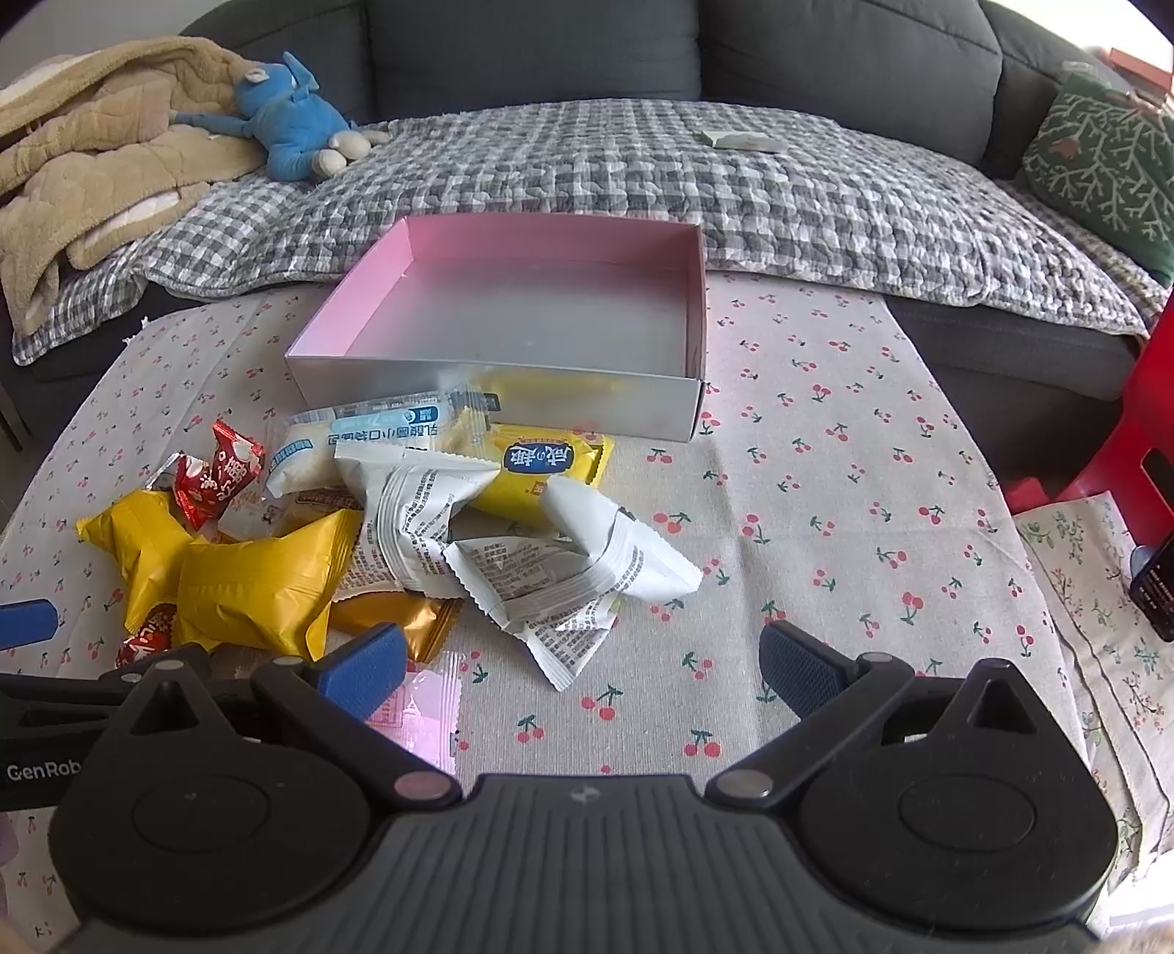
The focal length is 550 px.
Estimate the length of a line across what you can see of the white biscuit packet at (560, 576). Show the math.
Real size ~ 7.2 cm
Edge pixels: (497, 624), (635, 520)
Size in the image = sqrt((635 - 497)**2 + (624 - 520)**2) = 173 px
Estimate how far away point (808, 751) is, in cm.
6.1
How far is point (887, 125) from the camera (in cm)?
66.9
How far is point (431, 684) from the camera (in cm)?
19.8
